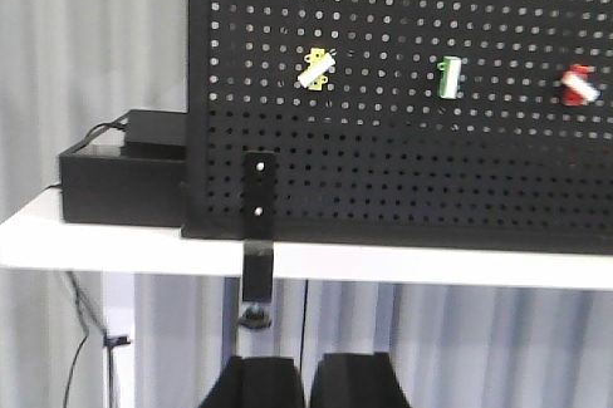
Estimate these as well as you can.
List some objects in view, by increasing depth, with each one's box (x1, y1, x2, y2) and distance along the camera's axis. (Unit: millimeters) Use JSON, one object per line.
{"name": "yellow and white clip", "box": [298, 48, 335, 90], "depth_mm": 590}
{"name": "green and white clip", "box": [437, 56, 462, 99], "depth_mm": 592}
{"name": "red and white clip", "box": [561, 64, 600, 107], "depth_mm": 605}
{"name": "black box", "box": [59, 110, 186, 227], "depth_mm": 648}

